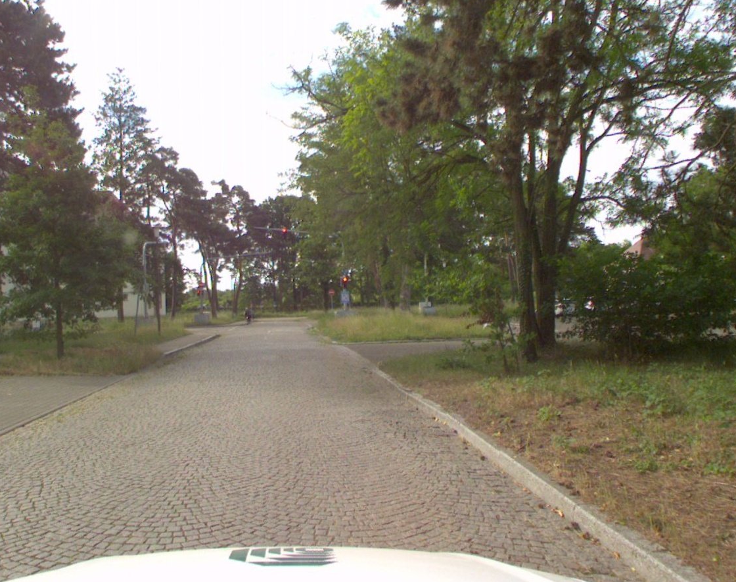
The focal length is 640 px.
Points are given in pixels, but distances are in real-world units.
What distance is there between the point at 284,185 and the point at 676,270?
902cm

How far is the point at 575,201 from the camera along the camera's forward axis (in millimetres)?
15411

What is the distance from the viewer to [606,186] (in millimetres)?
16922

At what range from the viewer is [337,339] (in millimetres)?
28395

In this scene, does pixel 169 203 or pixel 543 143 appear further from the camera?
pixel 169 203

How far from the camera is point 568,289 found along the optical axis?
1506 cm

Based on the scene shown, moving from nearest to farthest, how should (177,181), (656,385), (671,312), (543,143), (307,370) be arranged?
1. (656,385)
2. (543,143)
3. (671,312)
4. (307,370)
5. (177,181)

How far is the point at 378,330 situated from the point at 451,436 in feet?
65.7

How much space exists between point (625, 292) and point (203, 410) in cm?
823

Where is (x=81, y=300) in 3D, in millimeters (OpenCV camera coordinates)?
(-8335, 285, 17243)

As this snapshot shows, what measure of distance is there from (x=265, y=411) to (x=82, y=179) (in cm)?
1162

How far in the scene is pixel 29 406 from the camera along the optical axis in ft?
34.5

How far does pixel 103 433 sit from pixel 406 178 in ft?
37.2

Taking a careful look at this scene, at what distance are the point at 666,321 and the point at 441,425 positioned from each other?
729 centimetres

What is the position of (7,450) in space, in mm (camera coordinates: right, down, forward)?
(-4251, 1844, 6866)

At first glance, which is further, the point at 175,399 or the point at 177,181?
the point at 177,181

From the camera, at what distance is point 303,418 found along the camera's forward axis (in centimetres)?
849

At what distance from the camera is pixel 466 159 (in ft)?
48.8

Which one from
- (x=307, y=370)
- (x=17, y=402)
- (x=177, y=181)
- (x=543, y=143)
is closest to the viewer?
(x=543, y=143)

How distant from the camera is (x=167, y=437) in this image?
733 centimetres

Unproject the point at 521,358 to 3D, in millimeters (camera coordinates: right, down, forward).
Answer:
(3144, 1439, 14373)

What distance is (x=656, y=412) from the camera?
7096 mm

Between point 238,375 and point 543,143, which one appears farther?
point 238,375
